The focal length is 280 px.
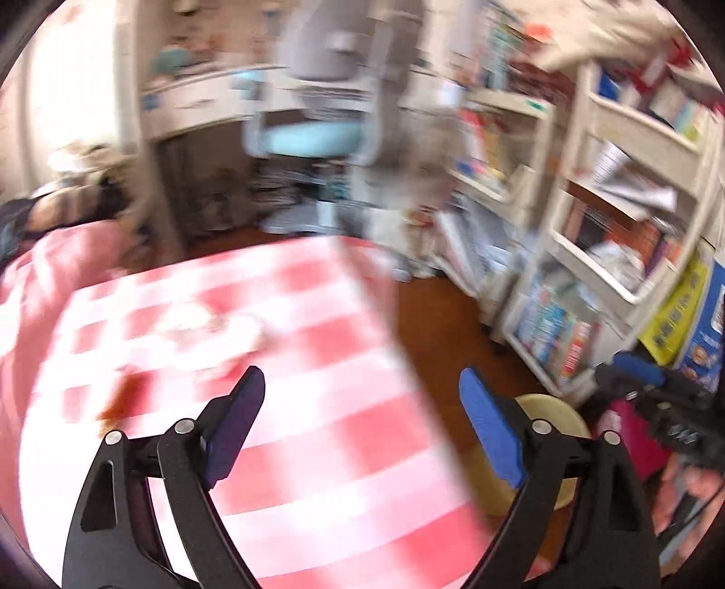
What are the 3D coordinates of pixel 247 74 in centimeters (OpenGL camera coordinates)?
(-26.0, 50.6, -45.5)

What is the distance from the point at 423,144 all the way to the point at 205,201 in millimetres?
1018

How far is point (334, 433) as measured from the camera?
19.7cm

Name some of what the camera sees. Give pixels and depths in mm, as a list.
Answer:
- tablecloth (317, 453): 183 mm

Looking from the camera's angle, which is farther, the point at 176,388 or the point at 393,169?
the point at 393,169

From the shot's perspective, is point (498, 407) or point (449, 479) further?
point (449, 479)

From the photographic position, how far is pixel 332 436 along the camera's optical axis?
0.20 metres

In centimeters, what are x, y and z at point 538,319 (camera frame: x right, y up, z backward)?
(45.7, -6.3, -61.2)

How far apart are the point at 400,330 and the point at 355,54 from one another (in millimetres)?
764

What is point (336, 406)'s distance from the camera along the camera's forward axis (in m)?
0.21

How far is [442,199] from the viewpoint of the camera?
828 millimetres

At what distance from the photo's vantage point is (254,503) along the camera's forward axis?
14.8 cm

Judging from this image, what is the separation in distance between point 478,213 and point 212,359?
79.4 centimetres

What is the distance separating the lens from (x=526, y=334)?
65.1 centimetres

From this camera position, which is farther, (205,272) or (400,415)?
(205,272)

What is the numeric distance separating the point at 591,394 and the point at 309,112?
92.4cm

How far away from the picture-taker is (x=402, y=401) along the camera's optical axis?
218mm

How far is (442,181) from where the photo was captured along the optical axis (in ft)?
2.67
